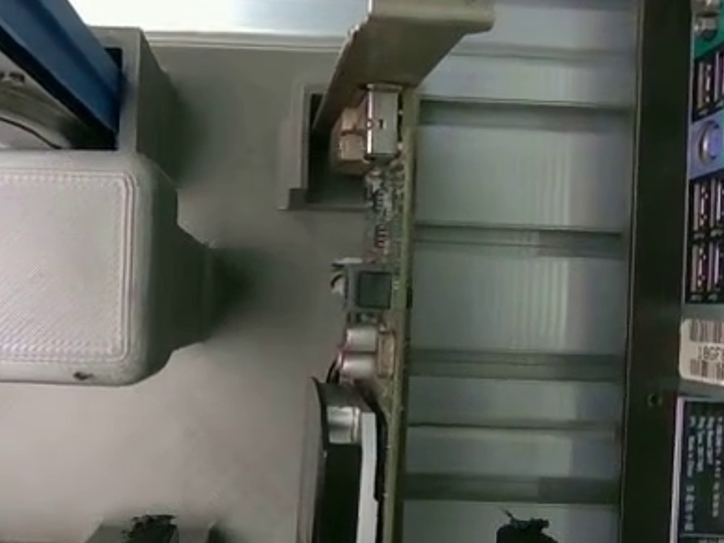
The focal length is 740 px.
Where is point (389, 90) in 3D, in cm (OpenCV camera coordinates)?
(0.5, -3.6, 15.0)

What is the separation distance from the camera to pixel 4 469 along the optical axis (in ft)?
0.71

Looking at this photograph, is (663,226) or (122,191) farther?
(663,226)

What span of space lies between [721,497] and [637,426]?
33mm

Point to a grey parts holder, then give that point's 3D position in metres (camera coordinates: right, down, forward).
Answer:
(241, 420), at (-0.038, 0.047, 0.226)

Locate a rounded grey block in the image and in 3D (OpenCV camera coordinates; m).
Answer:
(49, 262), at (-0.037, -0.001, 0.085)

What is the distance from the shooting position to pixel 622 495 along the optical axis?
0.23 m

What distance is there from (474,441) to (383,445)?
0.09m

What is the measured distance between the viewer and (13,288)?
0.277ft

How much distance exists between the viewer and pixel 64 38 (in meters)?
0.15

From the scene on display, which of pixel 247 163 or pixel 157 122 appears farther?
pixel 247 163

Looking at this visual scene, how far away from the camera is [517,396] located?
0.24 m

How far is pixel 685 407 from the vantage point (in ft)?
0.74

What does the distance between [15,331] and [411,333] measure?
163 mm

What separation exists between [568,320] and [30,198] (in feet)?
0.62

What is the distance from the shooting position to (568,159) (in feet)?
0.79

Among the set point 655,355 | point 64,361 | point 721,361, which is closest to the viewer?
point 64,361

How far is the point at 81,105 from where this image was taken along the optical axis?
0.16 metres

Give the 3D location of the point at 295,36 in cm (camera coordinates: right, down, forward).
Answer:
(-2.1, -7.5, 23.7)
